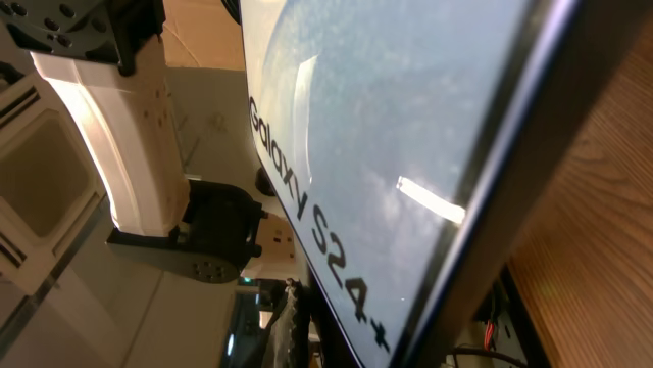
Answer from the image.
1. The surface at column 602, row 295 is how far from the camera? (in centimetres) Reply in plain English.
Somewhere near 30 centimetres.
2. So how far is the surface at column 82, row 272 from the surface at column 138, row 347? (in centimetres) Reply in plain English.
Approximately 95 centimetres.
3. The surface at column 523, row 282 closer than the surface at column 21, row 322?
Yes
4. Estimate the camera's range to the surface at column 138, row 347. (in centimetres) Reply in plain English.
281 centimetres.
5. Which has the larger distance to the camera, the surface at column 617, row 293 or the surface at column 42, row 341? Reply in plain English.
The surface at column 42, row 341 is deeper.
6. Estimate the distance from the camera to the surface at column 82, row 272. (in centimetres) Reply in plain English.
Its depth is about 227 centimetres.
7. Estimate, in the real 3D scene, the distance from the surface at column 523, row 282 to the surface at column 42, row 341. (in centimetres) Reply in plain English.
It's about 264 centimetres.
